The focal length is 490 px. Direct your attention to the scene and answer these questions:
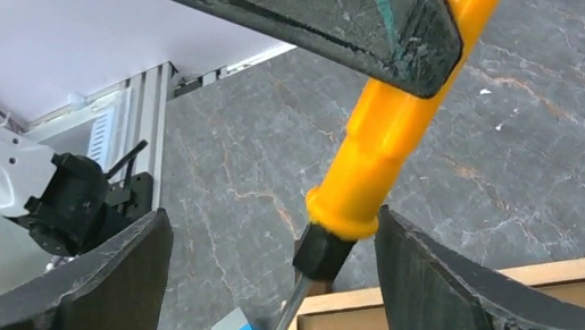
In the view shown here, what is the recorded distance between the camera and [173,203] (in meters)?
0.577

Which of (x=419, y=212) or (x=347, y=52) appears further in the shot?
(x=419, y=212)

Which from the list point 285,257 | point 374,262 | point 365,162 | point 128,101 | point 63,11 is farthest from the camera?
point 128,101

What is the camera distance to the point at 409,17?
0.312ft

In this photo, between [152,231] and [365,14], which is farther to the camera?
[152,231]

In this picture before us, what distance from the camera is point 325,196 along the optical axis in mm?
118

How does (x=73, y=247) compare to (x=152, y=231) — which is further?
(x=73, y=247)

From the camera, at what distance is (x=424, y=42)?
3.77 inches

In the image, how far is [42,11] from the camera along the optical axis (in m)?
0.659

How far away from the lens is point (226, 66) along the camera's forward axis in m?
0.719

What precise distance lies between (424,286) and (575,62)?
46.4cm

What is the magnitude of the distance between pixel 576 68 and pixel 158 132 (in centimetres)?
49.2

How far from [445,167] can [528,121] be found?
86 mm

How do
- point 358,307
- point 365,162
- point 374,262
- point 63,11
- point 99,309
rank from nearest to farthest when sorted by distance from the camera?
point 99,309, point 365,162, point 358,307, point 374,262, point 63,11

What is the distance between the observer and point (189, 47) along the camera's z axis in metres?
0.731

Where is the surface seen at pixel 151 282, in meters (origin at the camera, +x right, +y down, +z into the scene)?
(-0.036, 0.030, 0.123)

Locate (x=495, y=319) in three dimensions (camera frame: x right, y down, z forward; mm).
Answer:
(29, 22, 71)

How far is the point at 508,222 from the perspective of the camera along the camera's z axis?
1.361ft

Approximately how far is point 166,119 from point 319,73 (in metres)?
0.224

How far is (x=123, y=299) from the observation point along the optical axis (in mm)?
101

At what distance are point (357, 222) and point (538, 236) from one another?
338mm

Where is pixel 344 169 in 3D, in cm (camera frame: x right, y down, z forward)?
(1.2, 0.1, 11.3)
